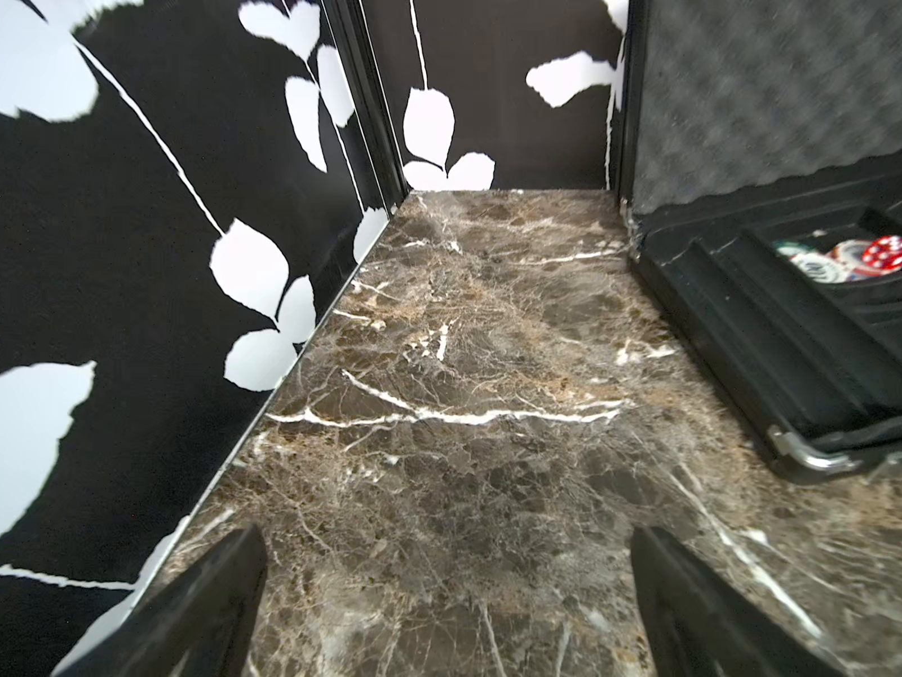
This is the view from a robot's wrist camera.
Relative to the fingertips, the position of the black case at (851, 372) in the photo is higher.
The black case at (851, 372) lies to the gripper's right.
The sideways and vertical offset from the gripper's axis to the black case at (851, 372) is 25.6 cm to the right and 4.3 cm down.
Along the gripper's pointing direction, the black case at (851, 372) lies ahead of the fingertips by 13.8 cm.
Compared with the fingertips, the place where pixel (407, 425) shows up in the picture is higher.
